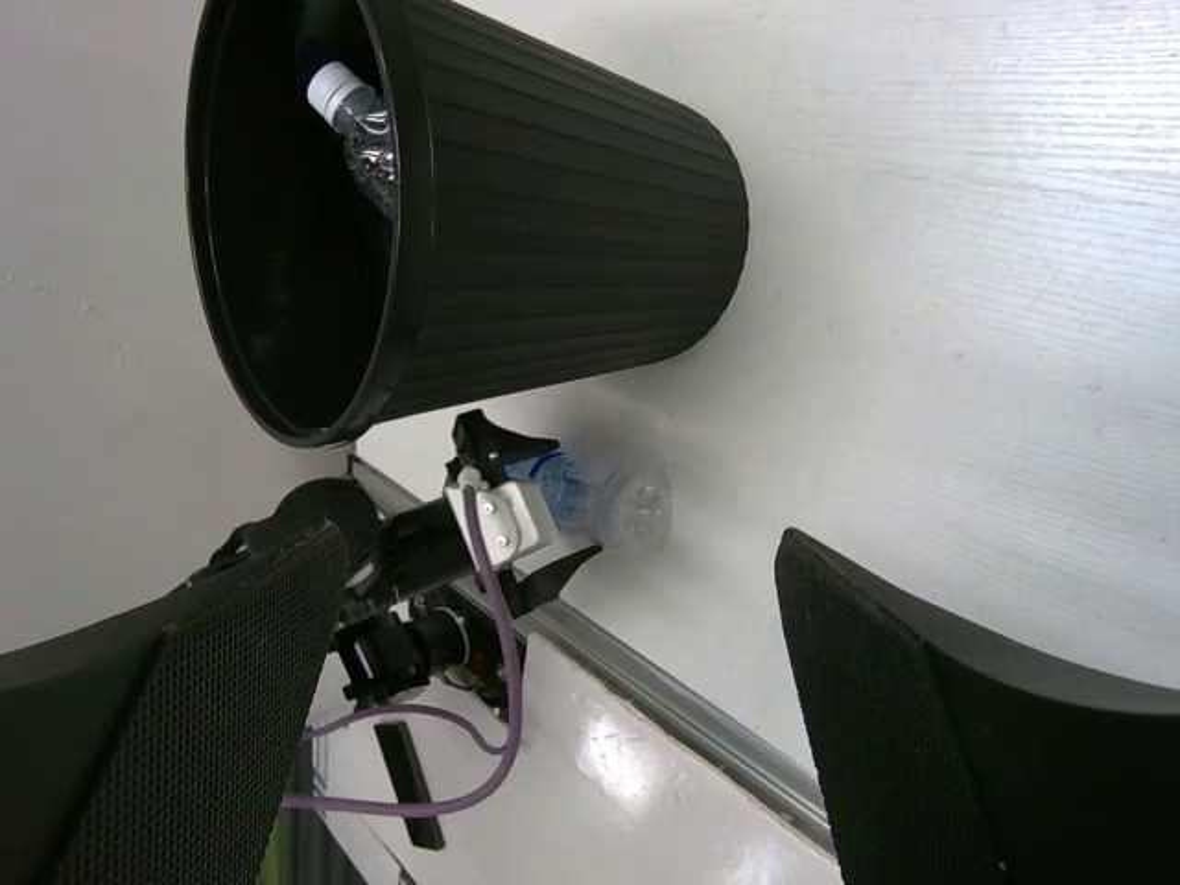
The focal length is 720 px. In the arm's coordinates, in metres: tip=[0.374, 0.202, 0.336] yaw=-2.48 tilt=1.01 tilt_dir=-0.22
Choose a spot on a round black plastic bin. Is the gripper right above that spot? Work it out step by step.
Round black plastic bin: at (563, 244)
Going straight down, the gripper lands at: (1018, 413)
Offset right in the picture ≈ -0.160 m
Offset up in the picture ≈ 0.080 m
Picture right, in the arm's axes = (cos(yaw), sin(yaw)) = (cos(-2.48), sin(-2.48)) = (-0.789, -0.614)
Picture up, in the arm's axes = (-sin(yaw), cos(yaw)) = (0.614, -0.789)
Move = offset right · picture right + offset up · picture up = -0.160 · (-0.789, -0.614) + 0.080 · (0.614, -0.789) = (0.175, 0.035) m
Goal = tip + move = (0.374, 0.202) + (0.175, 0.035) = (0.549, 0.237) m
Length of the move = √(0.175² + 0.035²) = 0.178 m
Lined up (within 0.02 m)? 0.178 ≥ 0.02, so no
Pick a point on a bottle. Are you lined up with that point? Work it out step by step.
Bottle: at (609, 506)
Going straight down, the gripper lands at: (1018, 413)
Offset right in the picture ≈ -0.284 m
Offset up in the picture ≈ -0.102 m
Picture right, in the arm's axes = (cos(yaw), sin(yaw)) = (cos(-2.48), sin(-2.48)) = (-0.789, -0.614)
Picture up, in the arm's axes = (-sin(yaw), cos(yaw)) = (0.614, -0.789)
Move = offset right · picture right + offset up · picture up = -0.284 · (-0.789, -0.614) + (-0.102) · (0.614, -0.789) = (0.161, 0.255) m
Goal = tip + move = (0.374, 0.202) + (0.161, 0.255) = (0.535, 0.457) m
Length of the move = √(0.161² + 0.255²) = 0.302 m
Lined up (within 0.02 m)? 0.302 ≥ 0.02, so no
